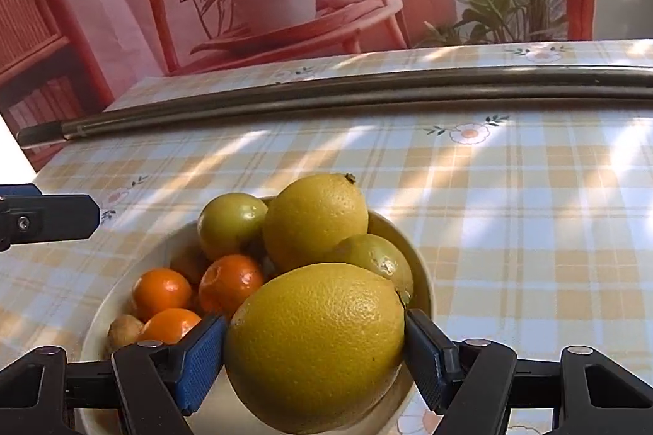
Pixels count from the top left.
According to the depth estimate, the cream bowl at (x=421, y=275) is 223 mm from the camera.
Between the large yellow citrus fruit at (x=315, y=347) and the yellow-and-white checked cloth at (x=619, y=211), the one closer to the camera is the large yellow citrus fruit.
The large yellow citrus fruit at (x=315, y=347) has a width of 46 mm.
